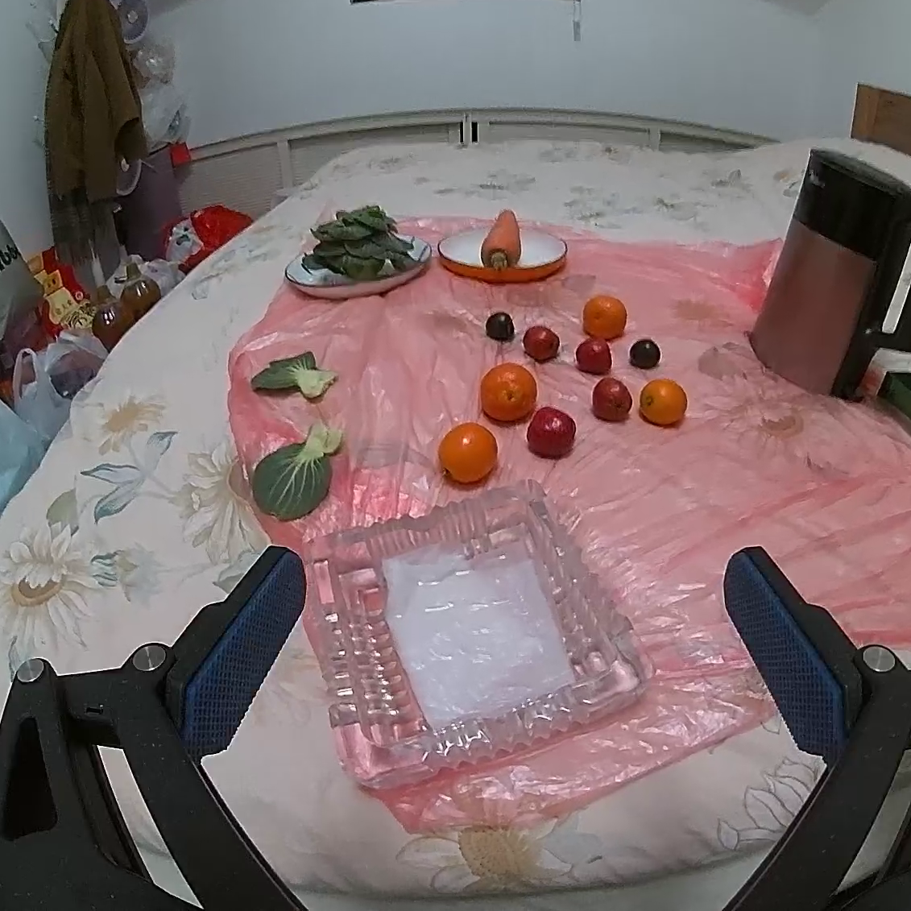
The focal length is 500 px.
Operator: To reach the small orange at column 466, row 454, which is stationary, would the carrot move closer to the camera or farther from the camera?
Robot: Closer
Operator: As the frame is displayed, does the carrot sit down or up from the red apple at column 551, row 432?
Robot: Up
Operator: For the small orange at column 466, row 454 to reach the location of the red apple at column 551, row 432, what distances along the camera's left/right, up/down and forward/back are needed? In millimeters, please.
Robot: Right 57 mm, then up 13 mm, then forward 20 mm
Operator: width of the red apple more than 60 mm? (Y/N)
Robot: N
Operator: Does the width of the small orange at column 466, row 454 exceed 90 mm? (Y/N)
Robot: N
